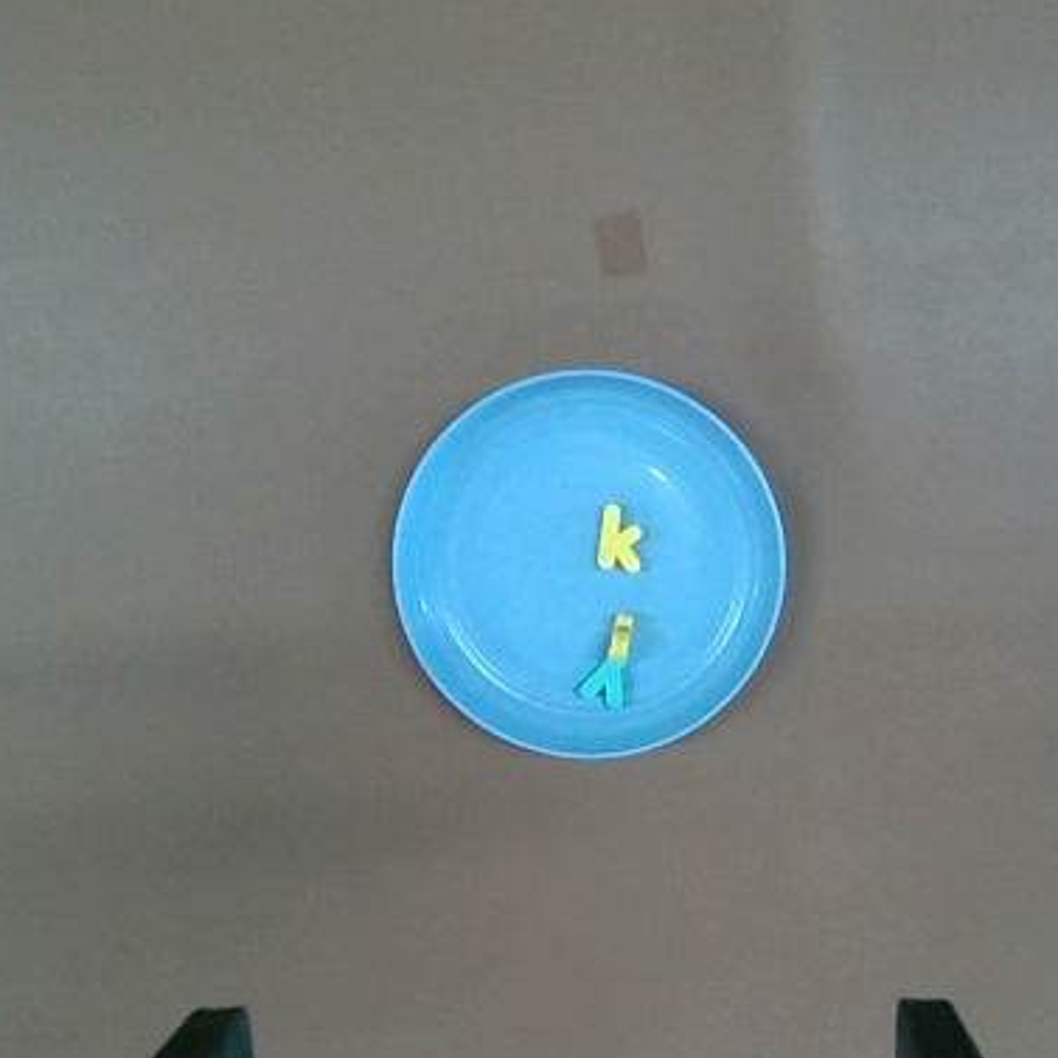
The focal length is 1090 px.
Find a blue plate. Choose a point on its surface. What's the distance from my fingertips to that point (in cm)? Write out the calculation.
Where the fingertips would meet: pixel (580, 1023), depth ≈ 16.4 cm
Blue plate: pixel (506, 599), depth ≈ 57.0 cm
Forward = object depth − fingertip depth = 57.0 − 16.4 = 40.6 cm
Right of the fingertips ≈ -6.4 cm
Down from the fingertips ≈ -6.9 cm
Straight-line distance = √(forward² + right² + down²) = √(40.6² + (-6.4)² + (-6.9)²) = 41.7 cm
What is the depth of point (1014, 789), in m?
0.597
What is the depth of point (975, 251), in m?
0.551
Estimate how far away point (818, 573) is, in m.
0.576
